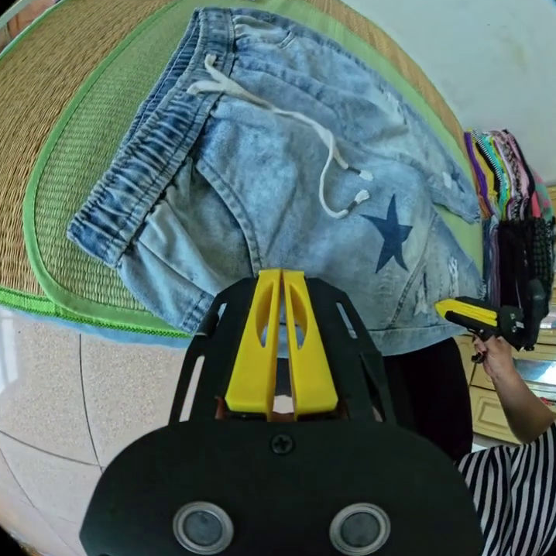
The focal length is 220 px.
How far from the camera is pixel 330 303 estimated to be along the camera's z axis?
0.323 feet

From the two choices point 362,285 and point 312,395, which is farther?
point 362,285

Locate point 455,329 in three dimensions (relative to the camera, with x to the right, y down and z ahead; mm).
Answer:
(426, 122, 407)

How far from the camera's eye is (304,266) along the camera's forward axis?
20.3 cm

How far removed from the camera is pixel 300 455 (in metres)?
0.044

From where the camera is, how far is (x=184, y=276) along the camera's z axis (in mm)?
146

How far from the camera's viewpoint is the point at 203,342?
0.261 ft

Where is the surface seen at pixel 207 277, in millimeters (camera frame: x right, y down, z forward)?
(-49, 0, 148)

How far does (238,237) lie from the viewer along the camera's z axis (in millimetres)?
173

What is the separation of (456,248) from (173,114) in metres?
0.639

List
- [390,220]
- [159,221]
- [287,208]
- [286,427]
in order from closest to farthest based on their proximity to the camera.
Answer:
1. [286,427]
2. [159,221]
3. [287,208]
4. [390,220]

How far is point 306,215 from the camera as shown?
204 millimetres

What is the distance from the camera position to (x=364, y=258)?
247 mm

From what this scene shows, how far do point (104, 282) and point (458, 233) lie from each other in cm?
74.6

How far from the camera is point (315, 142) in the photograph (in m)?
0.205

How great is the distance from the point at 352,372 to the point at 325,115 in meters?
0.283

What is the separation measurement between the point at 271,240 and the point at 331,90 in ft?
0.760

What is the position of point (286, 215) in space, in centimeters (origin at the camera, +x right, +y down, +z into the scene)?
(0.8, -5.6, 19.1)

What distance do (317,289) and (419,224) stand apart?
0.962ft

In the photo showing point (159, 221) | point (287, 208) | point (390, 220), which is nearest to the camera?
point (159, 221)

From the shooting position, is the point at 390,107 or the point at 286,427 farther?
the point at 390,107

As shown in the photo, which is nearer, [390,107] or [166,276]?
[166,276]

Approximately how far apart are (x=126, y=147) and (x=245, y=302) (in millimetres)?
150
